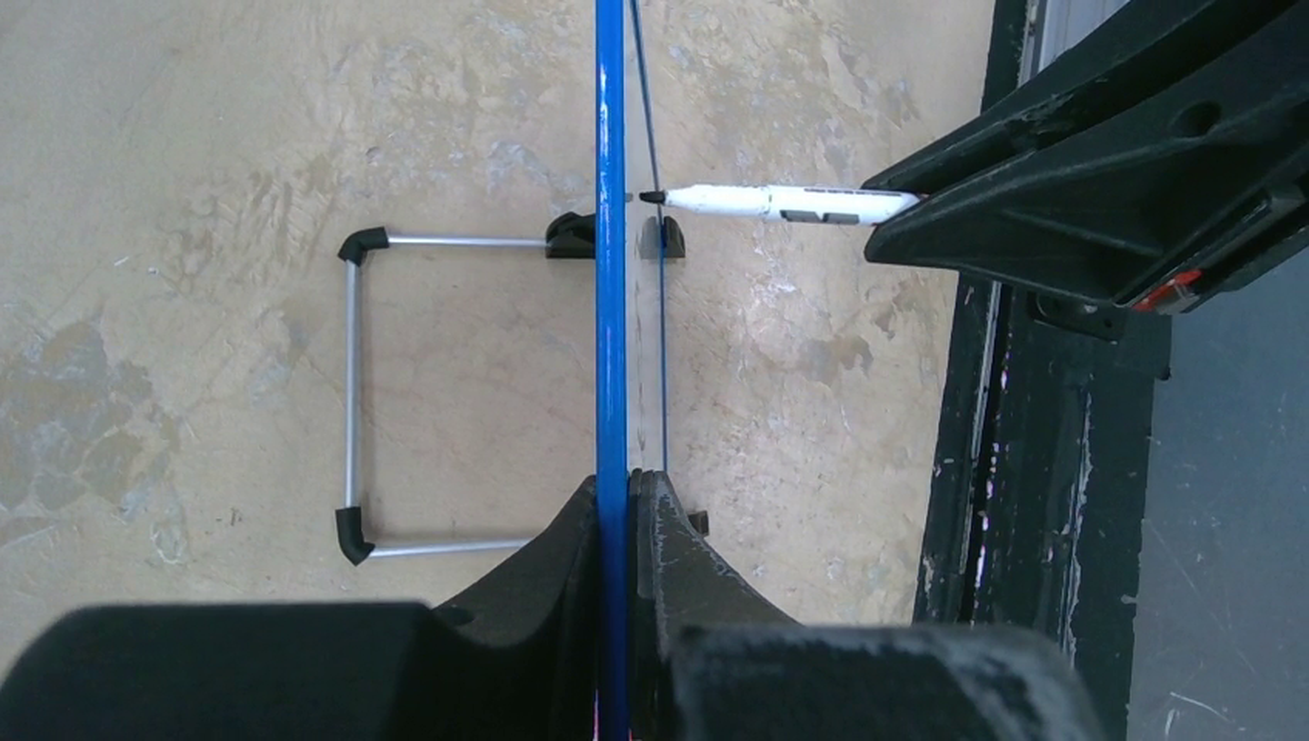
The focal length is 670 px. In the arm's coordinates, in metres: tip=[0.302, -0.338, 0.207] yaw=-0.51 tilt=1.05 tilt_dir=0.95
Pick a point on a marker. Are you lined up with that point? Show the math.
Marker: at (848, 207)
Going straight down, the gripper lands at: (568, 497)
Offset right in the image ~ 0.063 m
Offset up in the image ~ 0.079 m
Image right, in the arm's axes = (cos(yaw), sin(yaw)) = (cos(-0.51), sin(-0.51)) = (0.873, -0.488)
Image up, in the arm's axes = (-sin(yaw), cos(yaw)) = (0.488, 0.873)
Move = offset right * image right + offset up * image up = 0.063 * (0.873, -0.488) + 0.079 * (0.488, 0.873) = (0.094, 0.038) m
New position = tip + move = (0.302, -0.338) + (0.094, 0.038) = (0.396, -0.300) m
Length of the move = sqrt(0.094**2 + 0.038**2) = 0.101 m
Lined up (within 0.02 m)? 0.101 >= 0.02, so no
